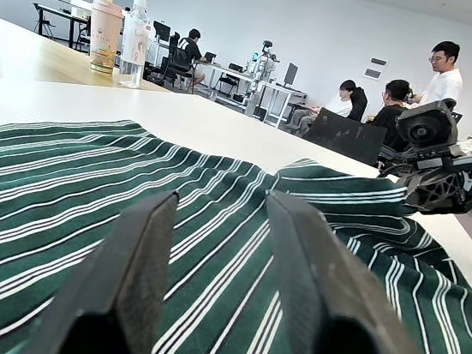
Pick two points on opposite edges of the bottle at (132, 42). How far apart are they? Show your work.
True size ≈ 5.6 cm
Edges: (123, 41), (146, 44)
Apparent size = sqrt((146 - 123)^2 + (44 - 41)^2) = 23 px
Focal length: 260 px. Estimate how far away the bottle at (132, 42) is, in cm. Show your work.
Distance from the camera = focal length * true size / apparent size = 260 * 5.6 / 23 = 63.3 cm
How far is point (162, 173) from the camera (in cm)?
29.2
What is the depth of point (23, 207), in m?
0.18
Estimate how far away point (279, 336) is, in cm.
15.3
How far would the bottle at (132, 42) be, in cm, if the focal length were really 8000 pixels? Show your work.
Distance from the camera = focal length * true size / apparent size = 8000 * 5.6 / 23 = 1947.8 cm
